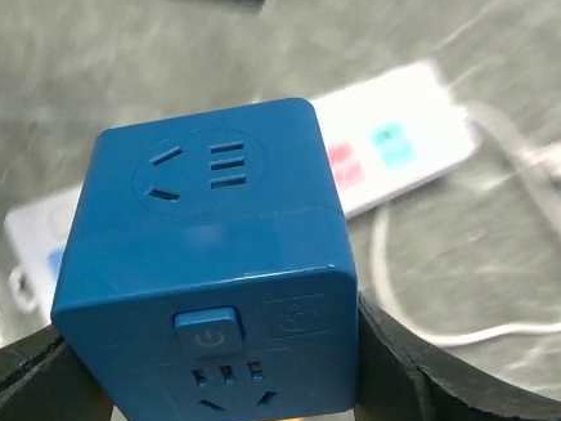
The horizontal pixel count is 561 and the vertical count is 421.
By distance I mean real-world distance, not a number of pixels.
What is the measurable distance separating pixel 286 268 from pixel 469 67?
0.399 metres

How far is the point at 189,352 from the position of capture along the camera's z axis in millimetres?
101

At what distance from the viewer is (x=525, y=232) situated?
0.397 metres

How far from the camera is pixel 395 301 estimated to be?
13.73 inches

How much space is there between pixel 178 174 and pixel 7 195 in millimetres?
238

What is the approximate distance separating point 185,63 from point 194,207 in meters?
0.284

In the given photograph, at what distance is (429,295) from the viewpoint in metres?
0.357

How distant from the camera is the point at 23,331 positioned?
0.915 ft

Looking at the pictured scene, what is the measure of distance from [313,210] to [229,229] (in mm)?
17

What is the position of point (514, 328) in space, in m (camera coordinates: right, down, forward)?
(0.165, 0.084, 0.363)

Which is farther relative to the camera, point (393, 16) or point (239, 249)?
point (393, 16)

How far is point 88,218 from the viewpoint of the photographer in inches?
4.17

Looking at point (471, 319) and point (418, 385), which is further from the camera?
point (471, 319)

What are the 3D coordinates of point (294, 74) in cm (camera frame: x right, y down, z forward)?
(1.0, -10.2, 38.7)

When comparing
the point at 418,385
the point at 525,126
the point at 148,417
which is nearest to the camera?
the point at 418,385

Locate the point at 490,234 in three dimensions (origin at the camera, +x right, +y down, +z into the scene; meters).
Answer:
(0.157, 0.019, 0.387)

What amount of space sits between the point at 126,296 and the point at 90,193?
0.104 ft

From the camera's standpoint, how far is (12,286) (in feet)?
0.936

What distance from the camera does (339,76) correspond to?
0.397 m

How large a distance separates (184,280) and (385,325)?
48 millimetres

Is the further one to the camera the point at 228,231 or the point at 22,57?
the point at 22,57

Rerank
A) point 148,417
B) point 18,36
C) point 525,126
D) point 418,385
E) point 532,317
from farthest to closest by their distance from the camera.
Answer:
point 525,126
point 532,317
point 18,36
point 148,417
point 418,385

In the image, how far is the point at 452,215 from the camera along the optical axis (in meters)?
0.384
